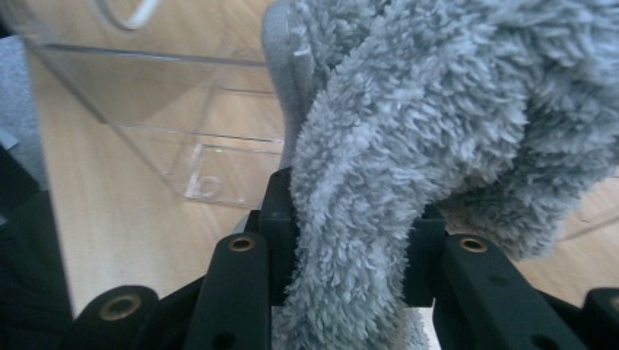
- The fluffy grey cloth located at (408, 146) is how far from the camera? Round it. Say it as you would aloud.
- Seven centimetres.
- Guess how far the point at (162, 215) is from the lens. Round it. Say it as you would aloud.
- Twenty centimetres.
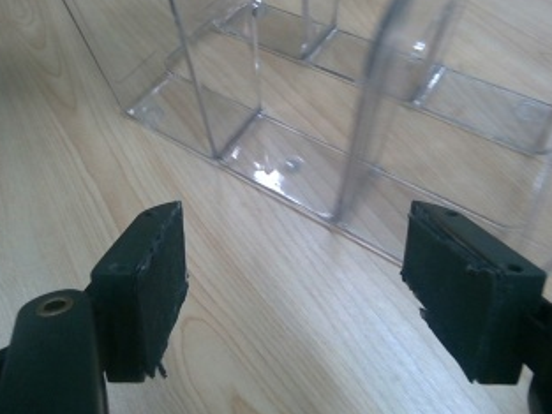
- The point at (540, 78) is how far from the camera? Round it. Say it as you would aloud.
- Twenty-five centimetres.
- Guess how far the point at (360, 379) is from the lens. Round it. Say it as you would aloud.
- Seventeen centimetres.
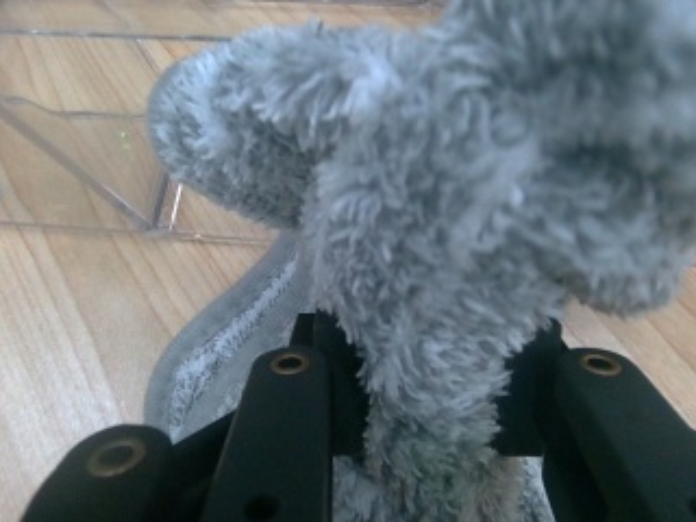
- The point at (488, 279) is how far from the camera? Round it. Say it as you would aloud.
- Six centimetres.
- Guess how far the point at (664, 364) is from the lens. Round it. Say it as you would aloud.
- Twelve centimetres.
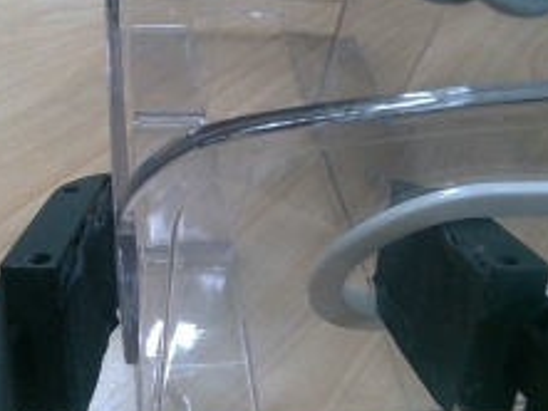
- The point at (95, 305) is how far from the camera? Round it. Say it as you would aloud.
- Nine centimetres.
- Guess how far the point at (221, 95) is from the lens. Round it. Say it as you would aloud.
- Twenty-eight centimetres.
